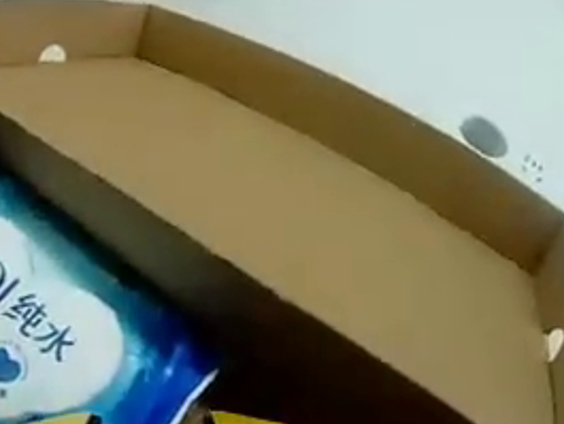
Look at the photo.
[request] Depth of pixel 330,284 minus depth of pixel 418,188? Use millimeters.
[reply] -112 mm.
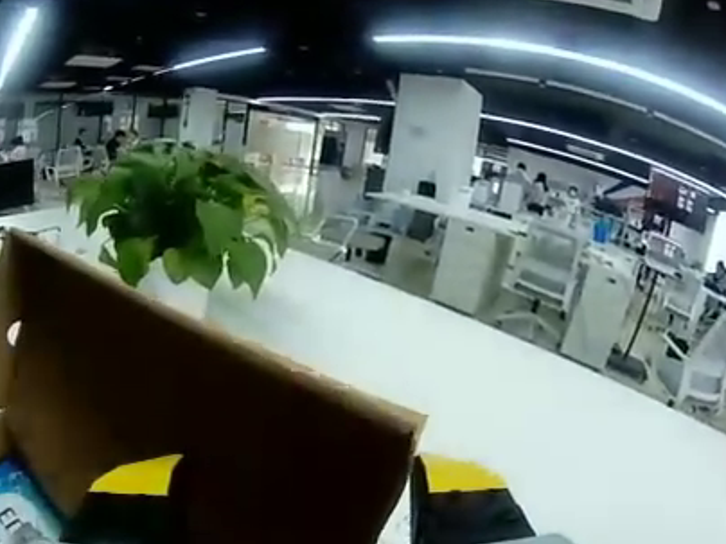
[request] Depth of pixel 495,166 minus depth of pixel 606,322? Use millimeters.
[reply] 3443 mm.
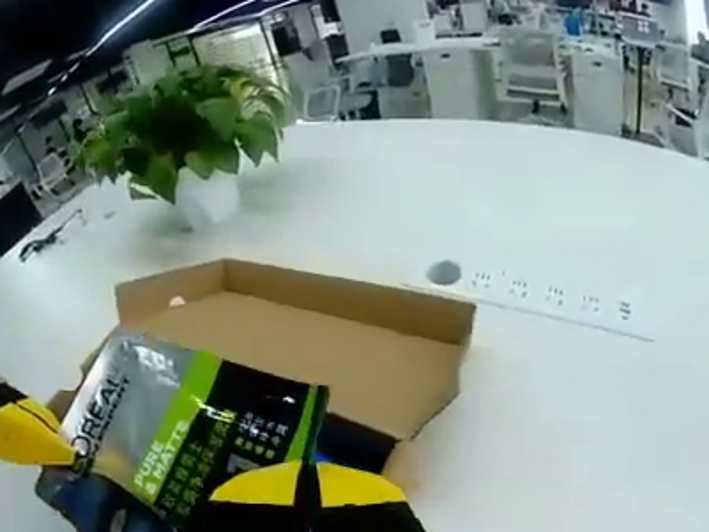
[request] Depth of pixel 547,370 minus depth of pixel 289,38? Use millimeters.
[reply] -4804 mm.
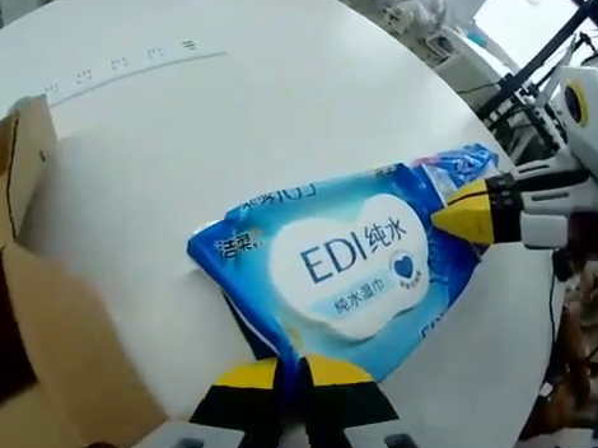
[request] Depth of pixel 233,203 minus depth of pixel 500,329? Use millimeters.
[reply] -30 mm.
